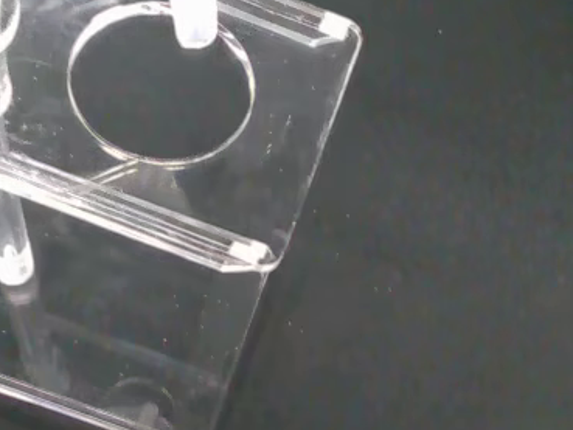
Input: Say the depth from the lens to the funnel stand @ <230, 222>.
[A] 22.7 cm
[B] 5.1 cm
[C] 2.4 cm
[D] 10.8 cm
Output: [A] 22.7 cm
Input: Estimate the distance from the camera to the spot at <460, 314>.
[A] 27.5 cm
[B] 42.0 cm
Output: [B] 42.0 cm
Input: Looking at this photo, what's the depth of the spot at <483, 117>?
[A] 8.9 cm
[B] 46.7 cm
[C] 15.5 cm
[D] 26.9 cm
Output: [B] 46.7 cm
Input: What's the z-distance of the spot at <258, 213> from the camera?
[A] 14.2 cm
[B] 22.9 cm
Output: [B] 22.9 cm
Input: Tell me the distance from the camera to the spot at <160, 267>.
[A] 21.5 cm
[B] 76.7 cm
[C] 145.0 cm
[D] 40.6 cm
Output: [D] 40.6 cm
